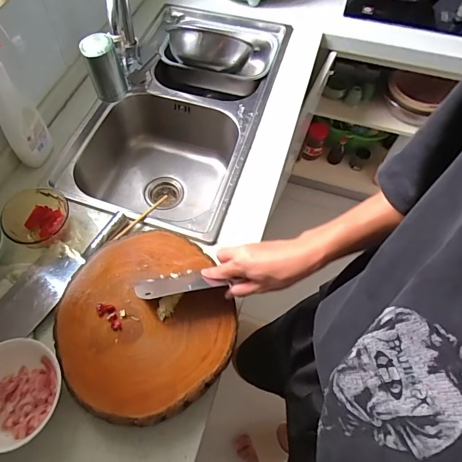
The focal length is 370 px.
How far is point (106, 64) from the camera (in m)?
0.64
